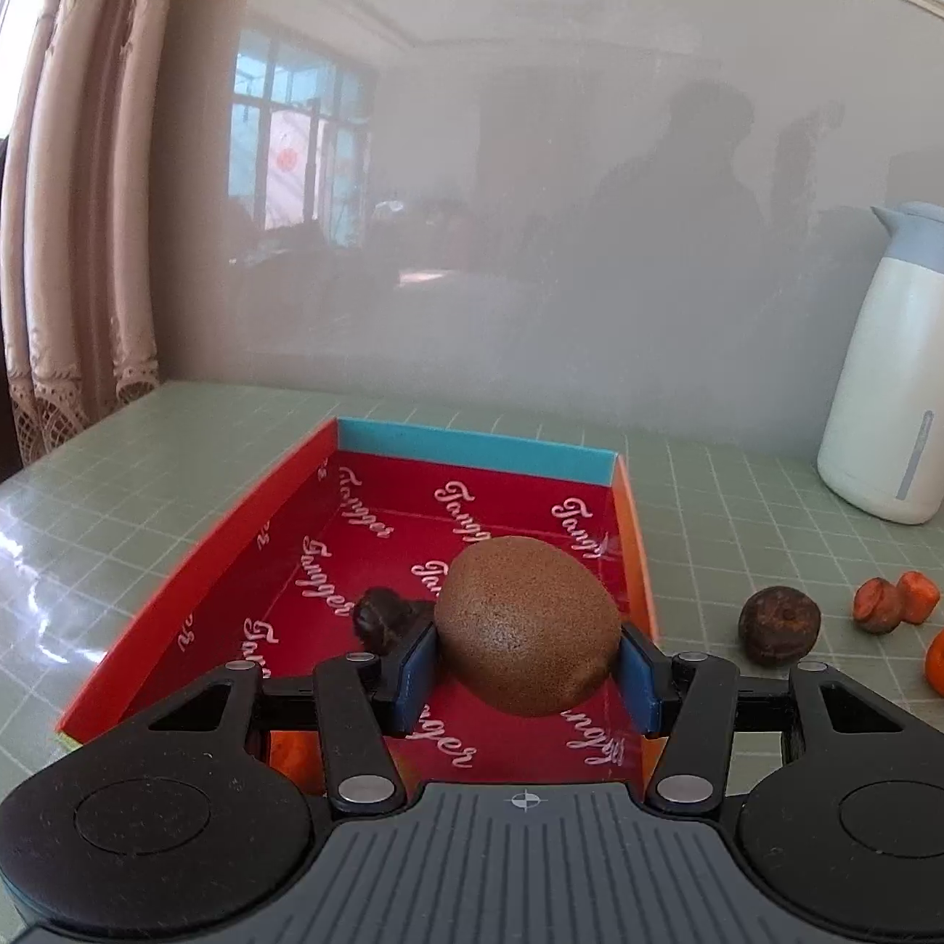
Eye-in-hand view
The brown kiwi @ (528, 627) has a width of 5 cm.
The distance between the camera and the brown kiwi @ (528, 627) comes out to 12 cm.
